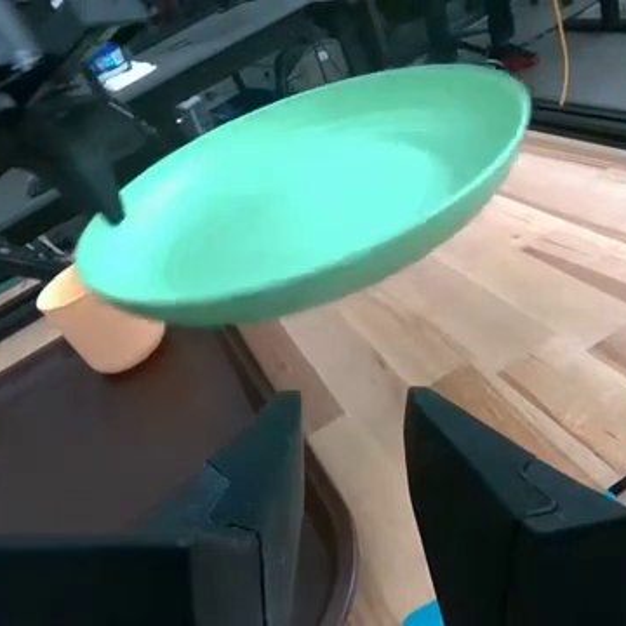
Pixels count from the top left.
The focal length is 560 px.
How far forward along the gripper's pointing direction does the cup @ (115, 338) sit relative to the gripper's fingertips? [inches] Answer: 14.3
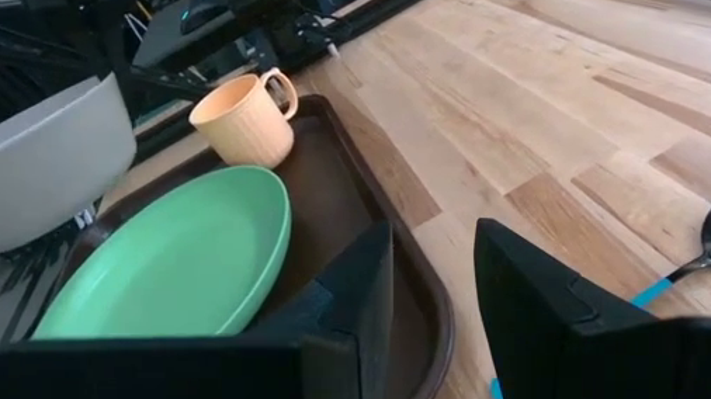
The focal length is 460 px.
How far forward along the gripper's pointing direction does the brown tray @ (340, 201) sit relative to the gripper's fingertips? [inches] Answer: 11.4
